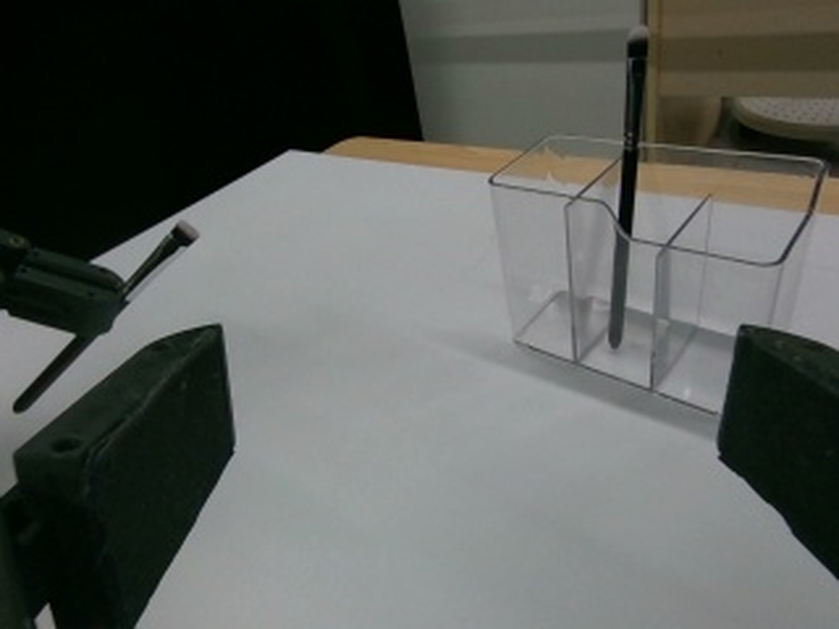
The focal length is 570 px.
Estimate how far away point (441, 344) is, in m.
0.339
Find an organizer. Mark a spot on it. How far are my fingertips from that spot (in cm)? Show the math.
Where the fingertips would meet: at (468, 357), depth ≈ 11.2 cm
Organizer: at (717, 239), depth ≈ 26.6 cm
Forward = object depth − fingertip depth = 26.6 − 11.2 = 15.4 cm
Right of the fingertips ≈ 13.0 cm
Down from the fingertips ≈ -4.4 cm
Straight-line distance = √(forward² + right² + down²) = √(15.4² + 13.0² + (-4.4)²) = 20.6 cm
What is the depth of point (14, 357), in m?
0.424
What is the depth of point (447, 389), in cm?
30.8
